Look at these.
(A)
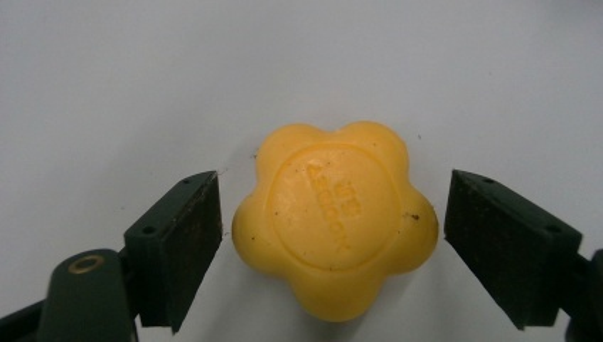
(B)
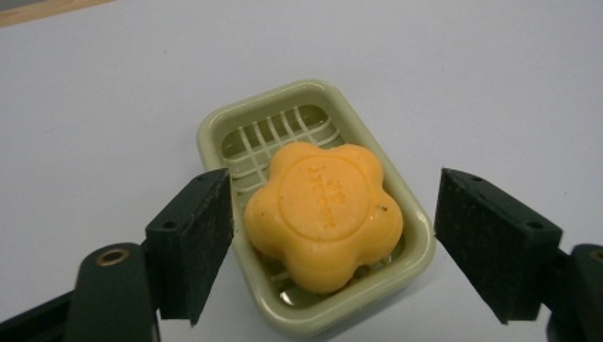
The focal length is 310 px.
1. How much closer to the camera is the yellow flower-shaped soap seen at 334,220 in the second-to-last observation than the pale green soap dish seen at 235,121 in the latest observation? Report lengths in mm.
83
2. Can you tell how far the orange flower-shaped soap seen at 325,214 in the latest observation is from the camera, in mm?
119
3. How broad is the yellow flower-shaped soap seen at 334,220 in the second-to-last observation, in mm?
61
